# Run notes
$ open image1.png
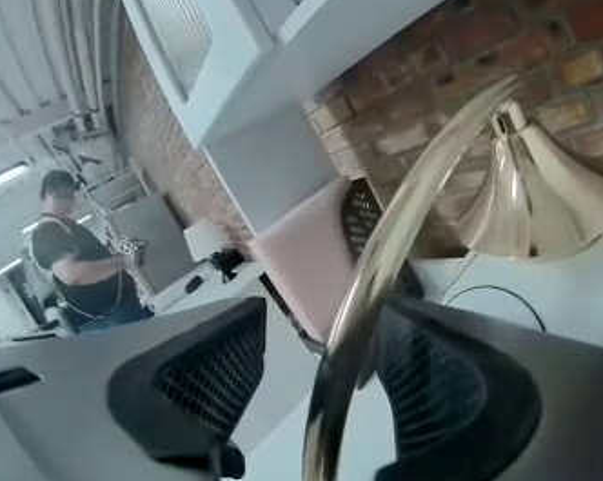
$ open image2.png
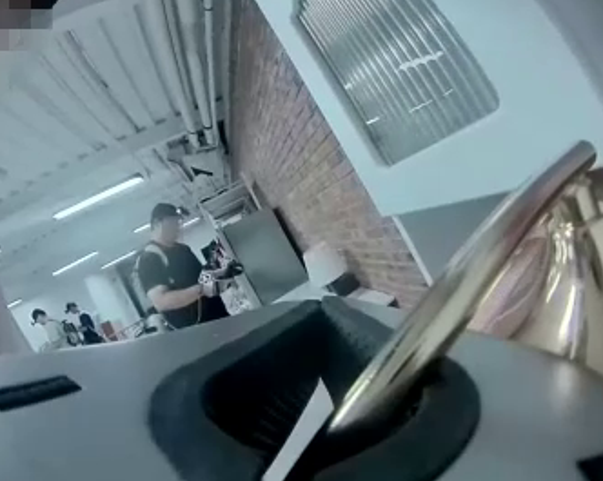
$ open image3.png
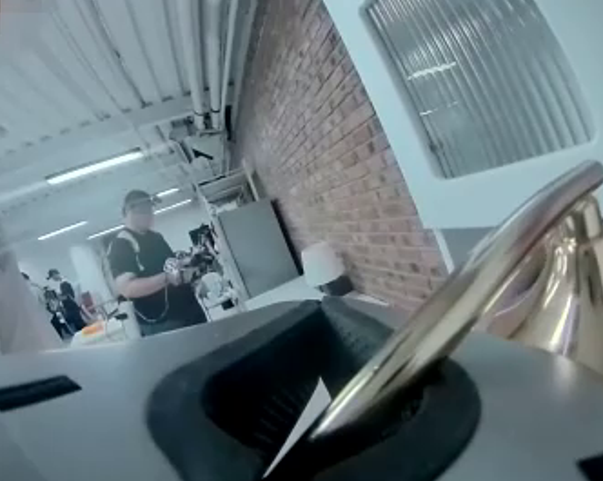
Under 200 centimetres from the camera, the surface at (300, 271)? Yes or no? No
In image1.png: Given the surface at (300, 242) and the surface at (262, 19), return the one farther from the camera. The surface at (300, 242)
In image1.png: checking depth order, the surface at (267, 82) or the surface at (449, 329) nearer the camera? The surface at (449, 329)
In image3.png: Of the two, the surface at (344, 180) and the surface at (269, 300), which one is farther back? The surface at (269, 300)
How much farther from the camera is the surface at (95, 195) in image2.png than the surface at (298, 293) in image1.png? 230.9 centimetres
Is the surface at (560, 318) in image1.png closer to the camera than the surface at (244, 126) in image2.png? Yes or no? Yes
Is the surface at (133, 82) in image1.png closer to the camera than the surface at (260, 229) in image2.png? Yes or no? Yes
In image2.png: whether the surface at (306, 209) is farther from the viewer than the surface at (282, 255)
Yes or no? No
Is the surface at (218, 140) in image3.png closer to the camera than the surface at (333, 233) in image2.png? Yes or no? No
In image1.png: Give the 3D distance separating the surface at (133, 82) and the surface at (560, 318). 241.5 centimetres
